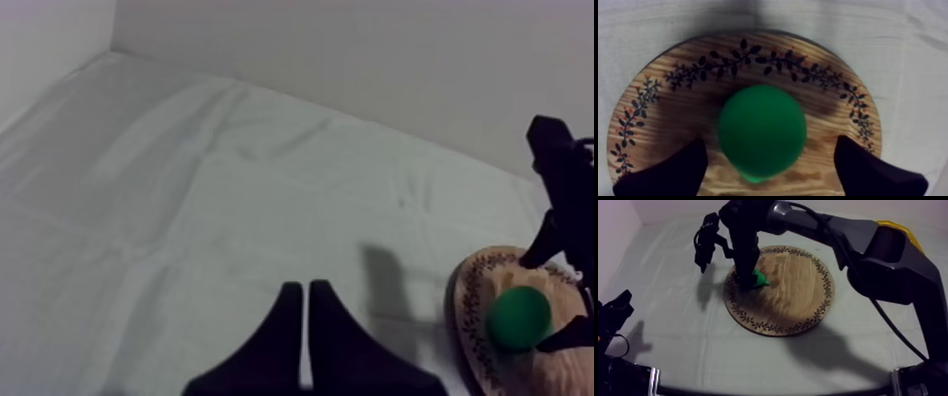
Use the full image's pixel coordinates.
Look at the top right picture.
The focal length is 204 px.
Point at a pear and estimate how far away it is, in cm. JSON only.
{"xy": [762, 130], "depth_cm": 12.3}
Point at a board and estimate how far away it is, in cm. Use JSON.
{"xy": [666, 104], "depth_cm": 14.4}
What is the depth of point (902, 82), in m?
0.198
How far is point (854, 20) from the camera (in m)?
0.163
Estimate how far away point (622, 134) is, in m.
0.139
